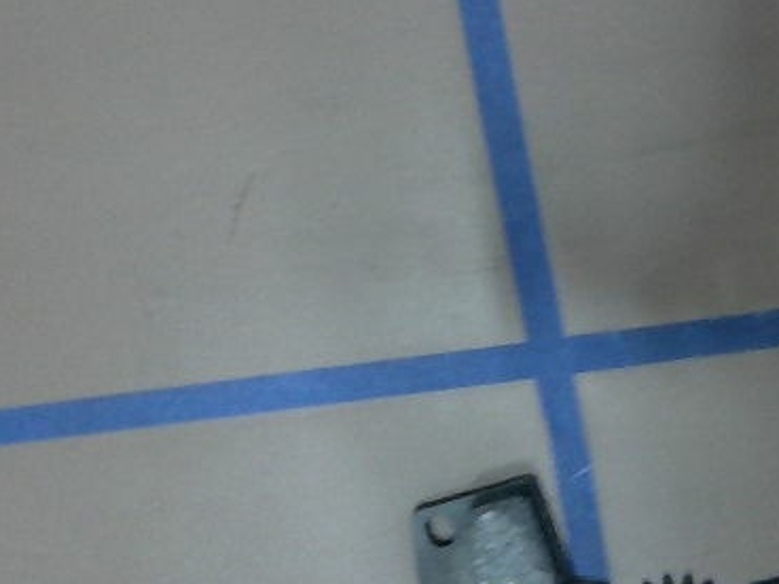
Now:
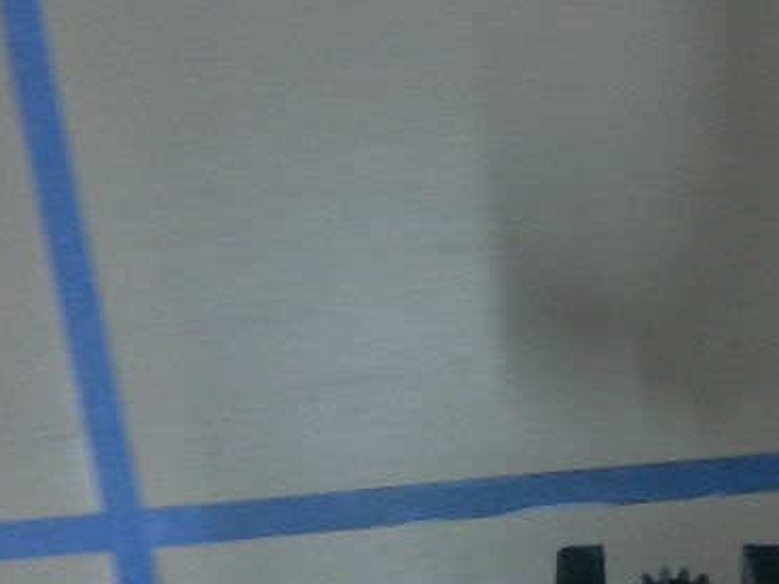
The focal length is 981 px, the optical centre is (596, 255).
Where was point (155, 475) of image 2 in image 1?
[575, 304]
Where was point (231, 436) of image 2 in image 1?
[647, 262]
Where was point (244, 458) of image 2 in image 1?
[659, 283]
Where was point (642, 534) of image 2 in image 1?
out of view
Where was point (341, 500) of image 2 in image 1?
[754, 321]
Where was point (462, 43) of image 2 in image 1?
out of view
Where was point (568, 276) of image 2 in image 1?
out of view
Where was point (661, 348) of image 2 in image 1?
out of view
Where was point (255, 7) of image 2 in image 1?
out of view
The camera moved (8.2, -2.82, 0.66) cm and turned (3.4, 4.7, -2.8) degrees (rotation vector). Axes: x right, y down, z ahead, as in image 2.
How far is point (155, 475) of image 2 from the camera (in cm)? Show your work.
In image 1: (575, 304)
Lens distortion: small
With the camera's turn undone = (575, 304) rotated by (-3.4, -4.7, 2.8) degrees = (490, 360)
Disparity in x = 490 − 155 = 335 px
Pixels from centre = 490 − 596 = -106 px
Depth = (focal length × move right − pixels from centre × move ahead) / disparity = (981 × 8.2 − (-106) × 0.66) / 335 = (8044.2 − (-69.96)) / 335 = 8114.16 / 335 = 24.2 cm
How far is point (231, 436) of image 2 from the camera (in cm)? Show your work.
In image 1: (647, 262)
Lens distortion: small
With the camera's turn undone = (647, 262) rotated by (-3.4, -4.7, 2.8) degrees = (565, 321)
Disparity in x = 565 − 231 = 334 px
Pixels from centre = 565 − 596 = -31 px
Depth = (focal length × move right − pixels from centre × move ahead) / disparity = (981 × 8.2 − (-31) × 0.66) / 334 = (8044.2 − (-20.46)) / 334 = 8064.66 / 334 = 24.1 cm
